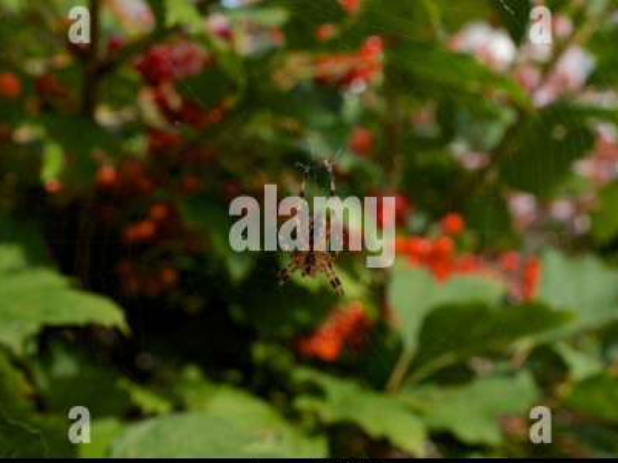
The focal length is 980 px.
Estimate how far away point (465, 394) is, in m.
0.367
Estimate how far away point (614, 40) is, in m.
0.394
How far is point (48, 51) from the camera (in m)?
0.367
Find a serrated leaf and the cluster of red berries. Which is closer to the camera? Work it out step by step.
Serrated leaf: pixel (478, 331), depth ≈ 36.1 cm
Cluster of red berries: pixel (469, 263), depth ≈ 43.0 cm
Comparison: 36.1 < 43.0
Answer: serrated leaf
